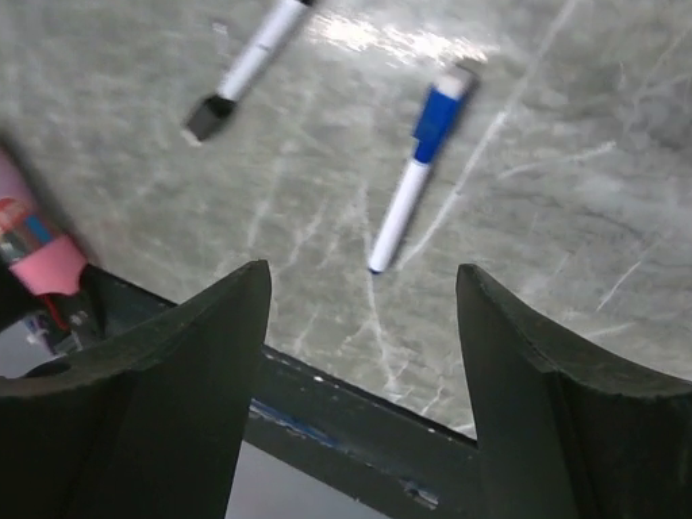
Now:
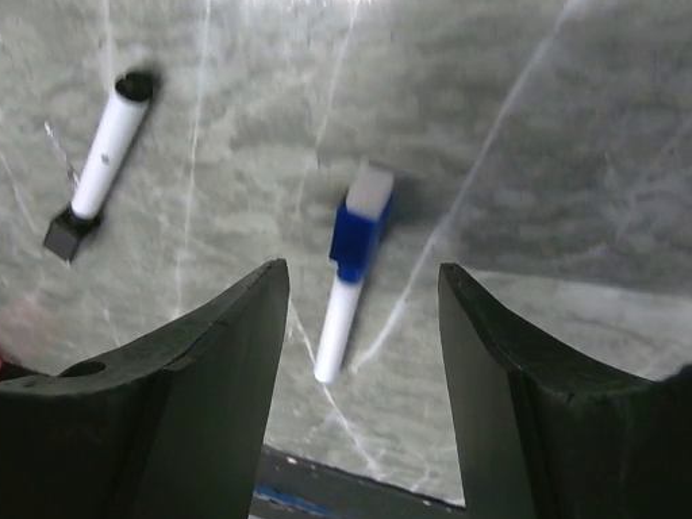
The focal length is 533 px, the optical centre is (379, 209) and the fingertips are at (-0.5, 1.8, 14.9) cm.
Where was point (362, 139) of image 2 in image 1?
[455, 47]
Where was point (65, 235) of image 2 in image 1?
[206, 115]
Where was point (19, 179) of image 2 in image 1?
[180, 72]
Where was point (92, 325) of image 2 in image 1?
[185, 220]
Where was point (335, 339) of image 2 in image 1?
[390, 235]
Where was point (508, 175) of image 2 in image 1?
[552, 79]
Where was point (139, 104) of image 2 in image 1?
[304, 7]
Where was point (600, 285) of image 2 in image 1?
[607, 180]
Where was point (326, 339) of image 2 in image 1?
[383, 235]
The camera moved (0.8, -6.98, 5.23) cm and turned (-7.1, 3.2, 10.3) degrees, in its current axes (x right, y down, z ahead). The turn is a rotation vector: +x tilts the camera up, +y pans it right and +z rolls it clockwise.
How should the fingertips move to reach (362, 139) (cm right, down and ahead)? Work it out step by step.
Same point in image 1: (455, 47)
Lens distortion: small
Corrected for the turn = (455, 47) rotated by (7.1, -3.2, -10.3) degrees = (390, -36)
Disparity in y = -36 − 139 = -175 px
Pixels from centre = -36 − 209 = -245 px
Depth = (focal length × move down − pixels from centre × move ahead) / disparity = (533 × (-6.98) − (-245) × 5.23) / (-175) = (-3720.34 − (-1281.35)) / (-175) = -2438.99 / (-175) = 13.9 cm
Right of the camera = (x − centre x) × depth / focal length = (362 − 379) × 13.9 / 533 = -0.4 cm
Down from the camera = (y − centre y) × depth / focal length = (139 − 209) × 13.9 / 533 = -1.8 cm
Offset = (right, down, depth) − fingertips = (-0.4, -1.8, 13.9) − (-0.5, 1.8, 14.9) = (0.1, -3.6, -1.0) cm
Is that point where the fingertips would close? no
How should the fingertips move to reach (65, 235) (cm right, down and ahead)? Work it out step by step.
Same point in image 1: (206, 115)
Lens distortion: small
Corrected for the turn = (206, 115) rotated by (7.1, -3.2, -10.3) degrees = (146, 80)
Disparity in y = 80 − 235 = -155 px
Pixels from centre = 80 − 209 = -129 px
Depth = (focal length × move down − pixels from centre × move ahead) / disparity = (533 × (-6.98) − (-129) × 5.23) / (-155) = (-3720.34 − (-674.67)) / (-155) = -3045.67 / (-155) = 19.6 cm
Right of the camera ≈ -11.7 cm
Down from the camera ≈ 1.0 cm
Offset = (right, down, depth) − fingertips = (-11.7, 1.0, 19.6) − (-0.5, 1.8, 14.9) = (-11.2, -0.8, 4.7) cm
Is that point where the fingertips would close? no
